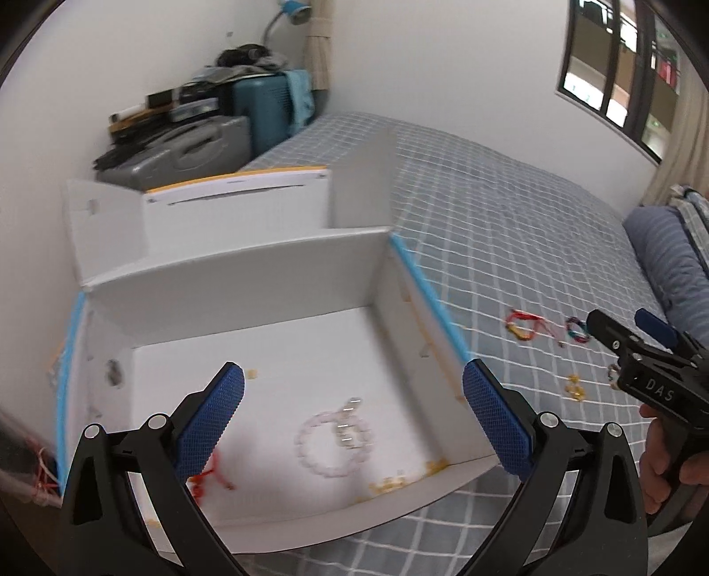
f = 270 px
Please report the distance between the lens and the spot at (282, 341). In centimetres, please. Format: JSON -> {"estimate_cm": 30.7}
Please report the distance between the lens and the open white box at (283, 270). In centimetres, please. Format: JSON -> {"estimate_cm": 26.3}
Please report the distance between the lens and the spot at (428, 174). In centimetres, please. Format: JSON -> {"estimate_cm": 75.7}
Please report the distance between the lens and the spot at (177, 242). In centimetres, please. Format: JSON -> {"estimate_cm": 39.2}
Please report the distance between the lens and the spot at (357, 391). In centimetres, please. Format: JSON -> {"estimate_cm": 27.8}
